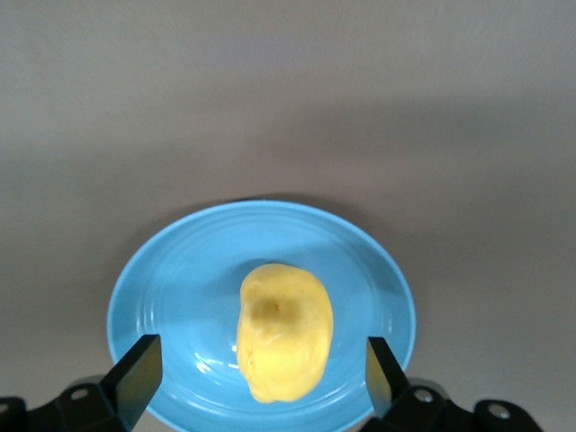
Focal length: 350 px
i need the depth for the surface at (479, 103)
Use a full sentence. The surface at (479, 103) is at a depth of 19.8 centimetres.
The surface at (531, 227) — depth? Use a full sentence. The distance between the lens and the surface at (531, 227) is 22.6 centimetres.
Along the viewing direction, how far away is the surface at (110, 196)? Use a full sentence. The range from the camera to the surface at (110, 196) is 21.0 centimetres.
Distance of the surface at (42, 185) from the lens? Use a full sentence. The z-distance from the camera to the surface at (42, 185) is 20.6 centimetres.
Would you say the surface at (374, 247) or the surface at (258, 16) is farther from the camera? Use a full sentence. Depth comparison of the surface at (374, 247) and the surface at (258, 16): the farther is the surface at (374, 247).
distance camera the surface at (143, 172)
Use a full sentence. The surface at (143, 172) sits 20.5 centimetres from the camera.
